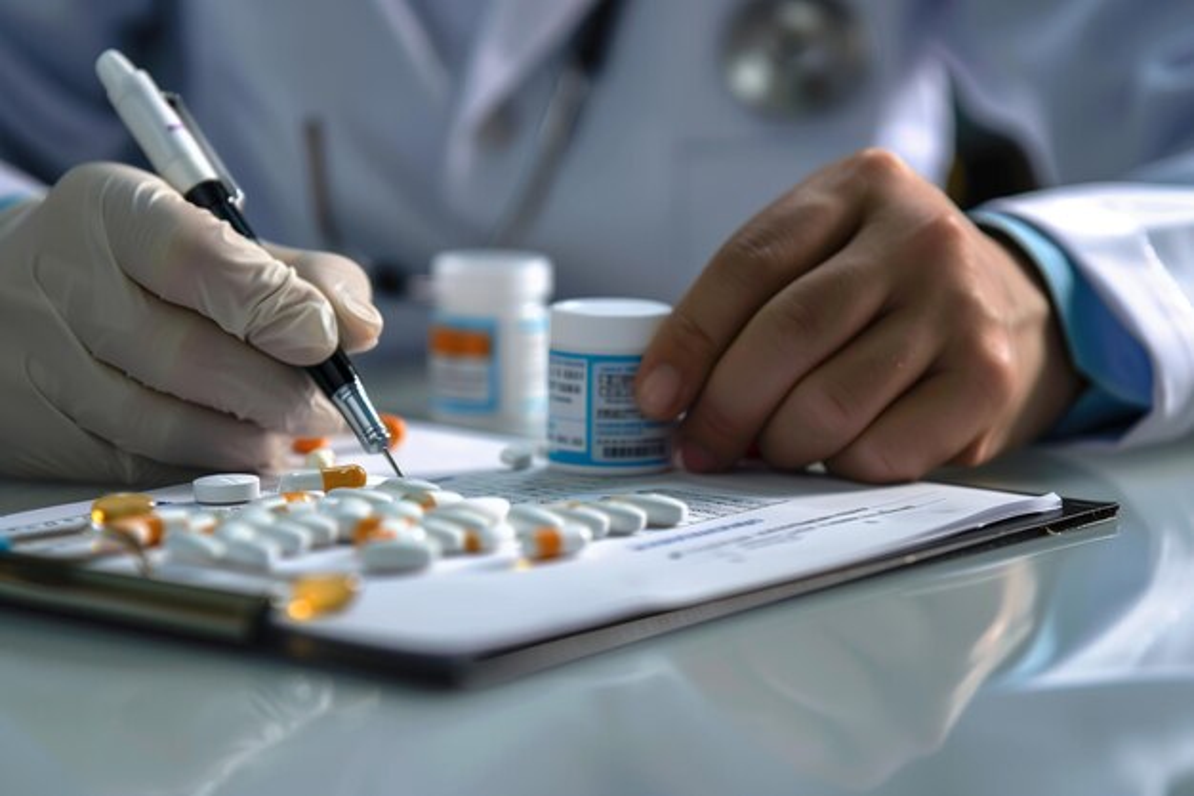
Longest visible extent of the bottle cap at (605, 325) (cm)? Number only. Answer: 3.6
Need the bigger of the orange capsule at (325, 480) and the pill bottle at (491, 340). Answer: pill bottle
Figure out the length of the pen at (222, 203). [cm] Number only. Answer: 15.5
